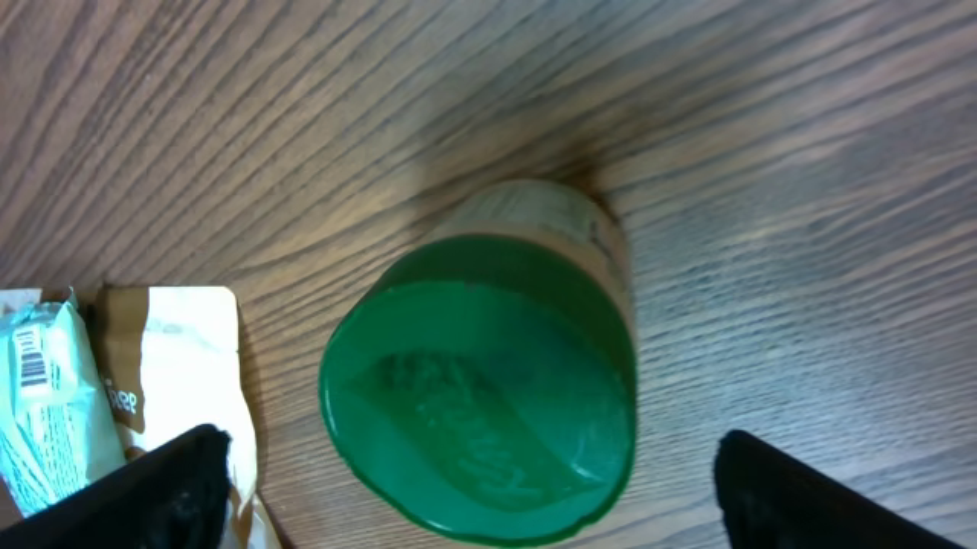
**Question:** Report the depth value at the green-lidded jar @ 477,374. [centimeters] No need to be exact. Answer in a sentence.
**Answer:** The camera is separated from the green-lidded jar @ 477,374 by 9 centimetres.

